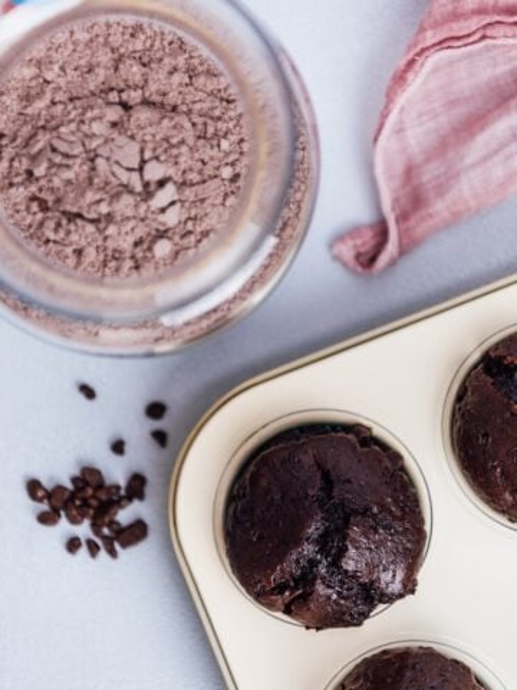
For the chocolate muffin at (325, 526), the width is 2.6 in.
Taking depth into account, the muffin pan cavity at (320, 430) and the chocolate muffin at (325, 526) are 1.4 in apart.
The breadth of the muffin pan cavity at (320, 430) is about 2.8 in.
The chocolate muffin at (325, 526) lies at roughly 19.8 in from the camera.
